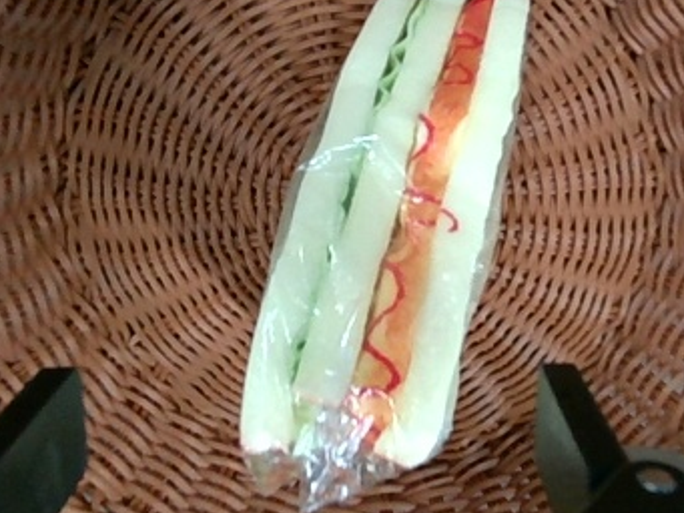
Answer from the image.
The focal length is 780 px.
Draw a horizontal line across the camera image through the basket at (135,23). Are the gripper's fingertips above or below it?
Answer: below
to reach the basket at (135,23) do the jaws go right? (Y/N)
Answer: N
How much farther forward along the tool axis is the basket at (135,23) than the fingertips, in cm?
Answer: 12.3 centimetres
